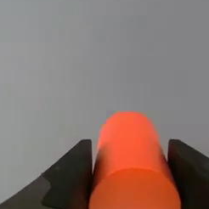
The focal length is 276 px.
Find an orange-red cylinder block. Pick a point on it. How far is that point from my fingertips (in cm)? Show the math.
Where the fingertips would meet: at (134, 151), depth ≈ 11.0 cm
Orange-red cylinder block: at (127, 181), depth ≈ 7.6 cm
Forward = object depth - fingertip depth = 7.6 - 11.0 = -3.4 cm
Right of the fingertips ≈ -0.5 cm
Down from the fingertips ≈ 0.3 cm
Total distance = √(forward² + right² + down²) = √((-3.4)² + (-0.5)² + 0.3²) = 3.4 cm
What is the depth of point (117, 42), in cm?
20.3
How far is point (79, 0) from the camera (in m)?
0.197
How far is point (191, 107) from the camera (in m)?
0.213
